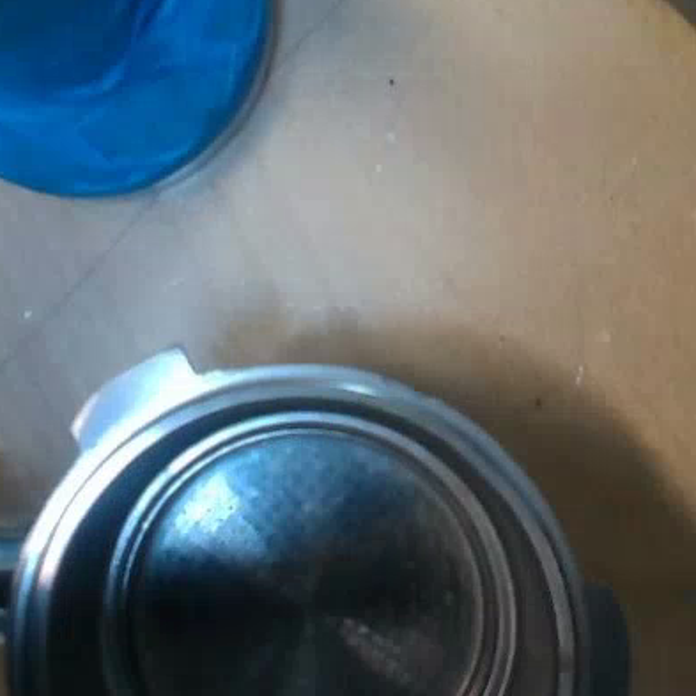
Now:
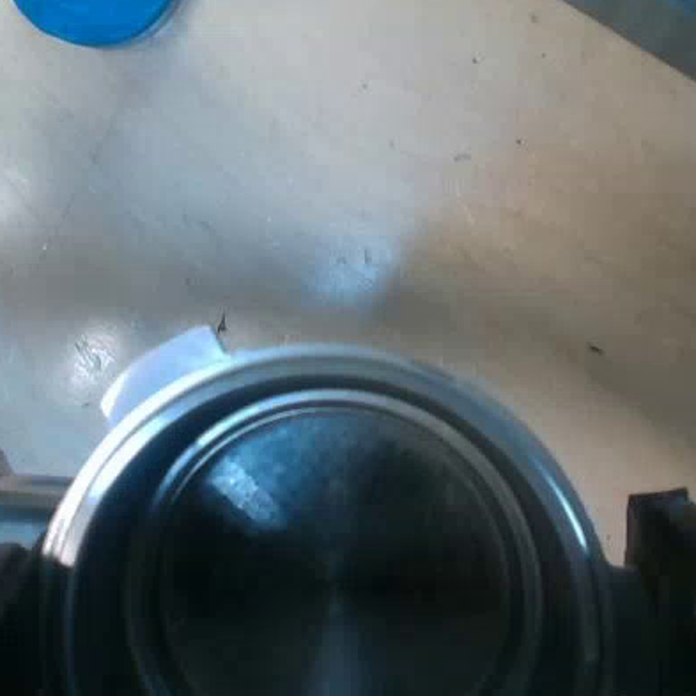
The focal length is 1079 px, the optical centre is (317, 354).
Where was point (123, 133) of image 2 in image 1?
[50, 357]
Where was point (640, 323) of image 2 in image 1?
out of view
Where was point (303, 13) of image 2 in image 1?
[456, 232]
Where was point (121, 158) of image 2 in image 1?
[34, 402]
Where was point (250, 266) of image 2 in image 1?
hidden
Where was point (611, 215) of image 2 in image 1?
out of view
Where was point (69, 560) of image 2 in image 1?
moved
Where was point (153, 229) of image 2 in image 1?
hidden
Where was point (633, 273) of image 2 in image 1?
out of view
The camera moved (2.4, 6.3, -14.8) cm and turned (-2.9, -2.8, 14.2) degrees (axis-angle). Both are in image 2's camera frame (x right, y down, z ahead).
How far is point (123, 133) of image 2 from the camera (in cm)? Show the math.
In image 1: (50, 357)
Lens distortion: small
Without the rotation = (50, 357) rotated by (2.9, 2.8, -14.2) degrees = (107, 361)
Disparity in y = 361 - 133 = 228 px
Pixels from centre = 361 - 354 = 7 px
Depth = (focal length * move down - pixels from centre * move ahead) / disparity = (1079 * 6.3 - 7 * (-14.8)) / 228 = (6797.7 - (-103.6)) / 228 = 6901.3 / 228 = 30.3 cm
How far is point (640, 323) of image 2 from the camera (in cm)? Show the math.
In image 1: out of view, so can't triangulate
Depth ≈ 29.0 cm
